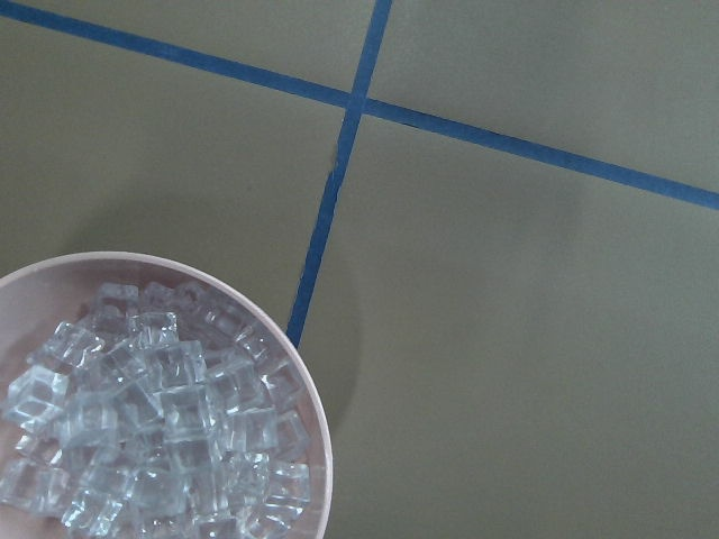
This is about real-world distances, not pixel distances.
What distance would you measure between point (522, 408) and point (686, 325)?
11.7cm

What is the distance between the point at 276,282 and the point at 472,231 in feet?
0.420

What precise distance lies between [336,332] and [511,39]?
21.4 cm

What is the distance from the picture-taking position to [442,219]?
12.93 inches

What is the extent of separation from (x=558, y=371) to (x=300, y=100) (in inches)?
9.34

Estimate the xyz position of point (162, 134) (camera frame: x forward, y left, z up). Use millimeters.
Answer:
(326, 125, 84)

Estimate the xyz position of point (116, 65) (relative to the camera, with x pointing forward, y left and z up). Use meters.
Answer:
(0.325, 0.153, 0.127)

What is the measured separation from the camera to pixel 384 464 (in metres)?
0.334

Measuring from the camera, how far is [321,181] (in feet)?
1.075

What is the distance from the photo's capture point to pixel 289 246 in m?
0.329

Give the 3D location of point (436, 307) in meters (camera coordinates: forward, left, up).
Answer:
(0.330, -0.048, -0.025)

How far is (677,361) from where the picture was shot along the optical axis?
13.06 inches

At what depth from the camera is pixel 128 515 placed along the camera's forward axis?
27.8cm

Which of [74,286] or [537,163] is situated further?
[537,163]

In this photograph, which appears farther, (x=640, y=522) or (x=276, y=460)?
(x=640, y=522)

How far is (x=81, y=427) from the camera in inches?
10.21

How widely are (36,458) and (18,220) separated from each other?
147mm

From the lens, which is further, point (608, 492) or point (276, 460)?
point (608, 492)

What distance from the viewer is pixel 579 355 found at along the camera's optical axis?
0.332 meters

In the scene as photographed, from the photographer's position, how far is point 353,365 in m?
0.332

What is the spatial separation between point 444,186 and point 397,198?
1.20 inches
